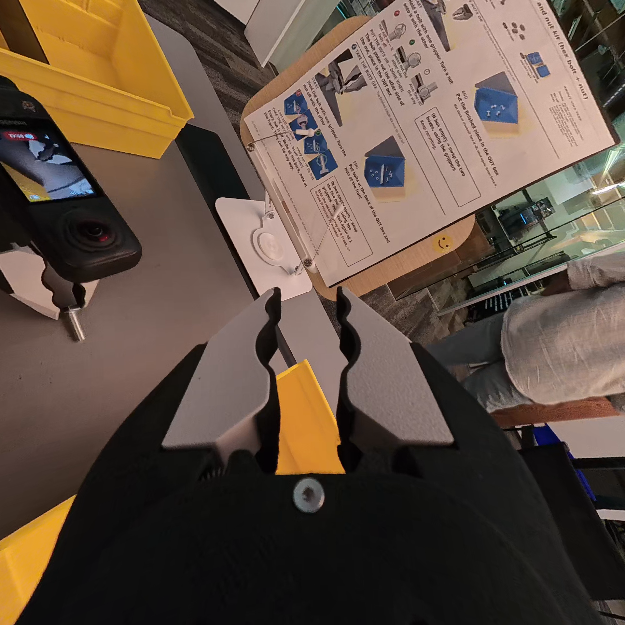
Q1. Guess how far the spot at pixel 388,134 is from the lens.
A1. 13.6 inches.

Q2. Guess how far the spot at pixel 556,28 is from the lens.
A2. 13.5 inches.

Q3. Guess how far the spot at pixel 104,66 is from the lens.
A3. 16.7 inches.

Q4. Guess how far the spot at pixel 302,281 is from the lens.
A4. 22.8 inches.

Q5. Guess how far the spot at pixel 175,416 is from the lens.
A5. 2.7 inches.

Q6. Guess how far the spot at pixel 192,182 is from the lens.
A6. 18.4 inches.

